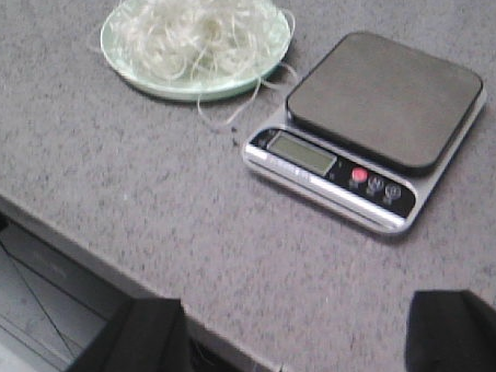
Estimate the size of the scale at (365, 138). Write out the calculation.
Real span ≈ 14.1 cm
Edge pixels: (300, 83), (443, 169)
Span in pixels = sqrt((443 - 300)^2 + (169 - 83)^2) = 167 px
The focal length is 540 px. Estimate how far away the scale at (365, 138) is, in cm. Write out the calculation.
Distance from the camera = focal length * real span / span in pixels = 540 * 14.1 / 167 = 45.6 cm
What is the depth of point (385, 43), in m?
0.507
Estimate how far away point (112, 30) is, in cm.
51.6
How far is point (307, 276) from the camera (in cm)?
38.5
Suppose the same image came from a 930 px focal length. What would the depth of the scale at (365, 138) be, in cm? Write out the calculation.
Distance from the camera = focal length * real span / span in pixels = 930 * 14.1 / 167 = 78.5 cm
